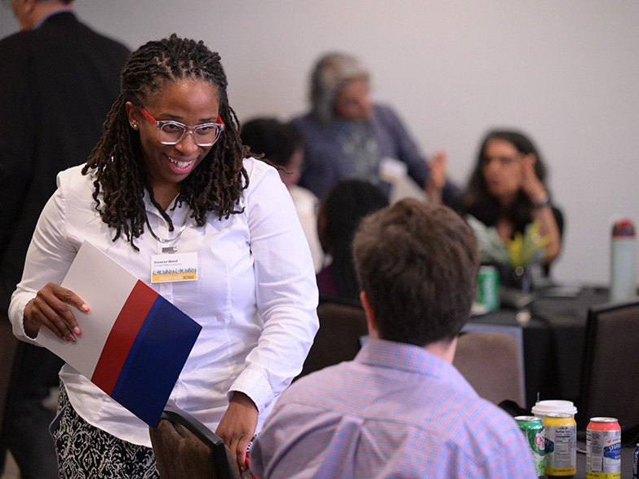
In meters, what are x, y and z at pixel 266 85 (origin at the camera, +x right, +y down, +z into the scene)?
(-0.37, -1.09, 11.11)

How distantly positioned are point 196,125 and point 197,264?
280 mm

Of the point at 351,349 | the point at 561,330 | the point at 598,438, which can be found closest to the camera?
the point at 598,438

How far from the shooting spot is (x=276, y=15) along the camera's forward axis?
11038mm

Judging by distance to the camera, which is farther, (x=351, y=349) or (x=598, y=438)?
(x=351, y=349)

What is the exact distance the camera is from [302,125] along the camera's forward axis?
10531 millimetres

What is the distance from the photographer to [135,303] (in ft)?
9.22

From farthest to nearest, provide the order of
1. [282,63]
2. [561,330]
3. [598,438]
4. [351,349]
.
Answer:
[282,63] > [561,330] > [351,349] > [598,438]

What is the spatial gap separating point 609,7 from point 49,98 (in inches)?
282

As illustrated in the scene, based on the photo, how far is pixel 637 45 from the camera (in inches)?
445

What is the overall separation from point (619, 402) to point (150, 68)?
89.7 inches

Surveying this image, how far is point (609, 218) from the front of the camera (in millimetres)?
11431

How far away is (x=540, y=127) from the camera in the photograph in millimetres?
11398

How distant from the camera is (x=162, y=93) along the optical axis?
113 inches

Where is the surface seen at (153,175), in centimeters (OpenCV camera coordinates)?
(-33, -13, 314)

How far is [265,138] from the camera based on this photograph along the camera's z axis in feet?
22.0

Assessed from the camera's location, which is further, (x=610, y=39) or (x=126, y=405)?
(x=610, y=39)

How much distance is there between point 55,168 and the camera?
487cm

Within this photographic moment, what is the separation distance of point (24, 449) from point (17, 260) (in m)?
0.70

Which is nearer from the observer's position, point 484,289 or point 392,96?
point 484,289

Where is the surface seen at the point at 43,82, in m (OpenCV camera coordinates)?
(-0.85, -0.48, 4.84)

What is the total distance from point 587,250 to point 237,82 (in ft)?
9.34

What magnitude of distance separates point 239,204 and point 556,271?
8692mm
